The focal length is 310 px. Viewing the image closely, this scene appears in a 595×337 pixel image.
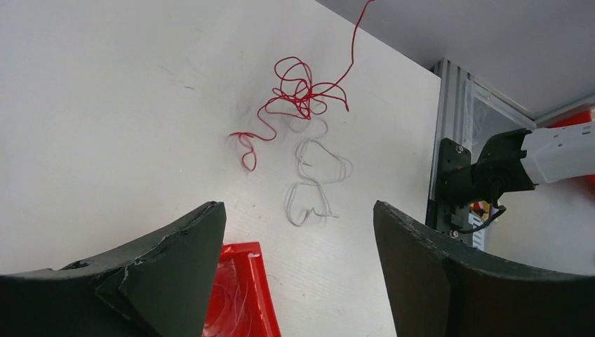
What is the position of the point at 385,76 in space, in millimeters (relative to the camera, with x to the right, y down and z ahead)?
(157, -178, 569)

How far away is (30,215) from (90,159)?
0.077 meters

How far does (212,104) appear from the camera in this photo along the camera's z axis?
417 mm

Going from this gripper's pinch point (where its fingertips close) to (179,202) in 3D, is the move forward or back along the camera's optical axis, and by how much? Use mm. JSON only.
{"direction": "forward", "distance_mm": 212}

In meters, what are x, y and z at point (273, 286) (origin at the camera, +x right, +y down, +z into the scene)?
(-0.035, 0.140, 0.372)

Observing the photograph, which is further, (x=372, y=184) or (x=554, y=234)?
(x=554, y=234)

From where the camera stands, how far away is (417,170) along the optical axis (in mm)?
525

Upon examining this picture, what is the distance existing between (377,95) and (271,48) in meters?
0.201

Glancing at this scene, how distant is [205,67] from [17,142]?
0.232m

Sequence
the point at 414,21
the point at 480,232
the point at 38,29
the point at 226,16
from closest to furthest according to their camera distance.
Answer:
the point at 38,29 < the point at 226,16 < the point at 480,232 < the point at 414,21

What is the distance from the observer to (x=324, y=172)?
1.485 ft

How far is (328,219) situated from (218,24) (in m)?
0.337

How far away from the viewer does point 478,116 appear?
0.650 m

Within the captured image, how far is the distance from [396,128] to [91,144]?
1.486ft

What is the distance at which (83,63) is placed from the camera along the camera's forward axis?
36.9 centimetres

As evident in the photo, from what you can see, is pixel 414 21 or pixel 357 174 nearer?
pixel 357 174

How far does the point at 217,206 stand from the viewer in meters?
0.137

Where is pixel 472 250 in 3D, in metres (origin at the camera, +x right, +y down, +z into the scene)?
(0.049, 0.022, 0.086)

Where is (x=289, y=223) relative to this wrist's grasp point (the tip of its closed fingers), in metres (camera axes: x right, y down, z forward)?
(-0.015, 0.051, 0.257)

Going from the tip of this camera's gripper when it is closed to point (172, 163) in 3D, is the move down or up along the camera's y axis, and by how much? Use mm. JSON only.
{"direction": "up", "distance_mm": 28}

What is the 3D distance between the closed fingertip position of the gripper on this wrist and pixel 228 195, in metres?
0.254

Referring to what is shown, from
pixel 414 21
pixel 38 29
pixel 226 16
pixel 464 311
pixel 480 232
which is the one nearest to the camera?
pixel 464 311

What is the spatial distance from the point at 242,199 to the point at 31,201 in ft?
0.711

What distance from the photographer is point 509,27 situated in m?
0.574

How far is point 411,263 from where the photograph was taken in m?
0.099

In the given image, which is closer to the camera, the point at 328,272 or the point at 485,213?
the point at 328,272

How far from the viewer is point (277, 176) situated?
1.381 ft
